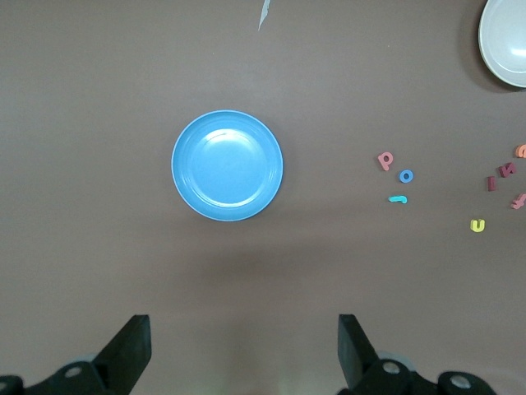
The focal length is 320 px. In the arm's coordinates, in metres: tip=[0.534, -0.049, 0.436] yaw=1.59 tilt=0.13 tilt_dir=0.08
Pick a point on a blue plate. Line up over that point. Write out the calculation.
Blue plate: at (227, 160)
Going straight down, the gripper lands at: (258, 184)
Gap right in the picture: about -0.055 m
Gap up in the picture: about 0.046 m
Picture right, in the arm's axes = (cos(yaw), sin(yaw)) = (cos(1.59), sin(1.59)) = (-0.019, 1.000)
Picture up, in the arm's axes = (-sin(yaw), cos(yaw)) = (-1.000, -0.019)
Move = gap right * picture right + gap up * picture up = -0.055 * (-0.019, 1.000) + 0.046 * (-1.000, -0.019) = (-0.045, -0.056) m
New position = tip + move = (0.534, -0.049) + (-0.045, -0.056) = (0.489, -0.105) m
Length of the move = sqrt((-0.045)^2 + (-0.056)^2) = 0.072 m
Lined up before the move (within 0.02 m)? 0.072 >= 0.02, so no
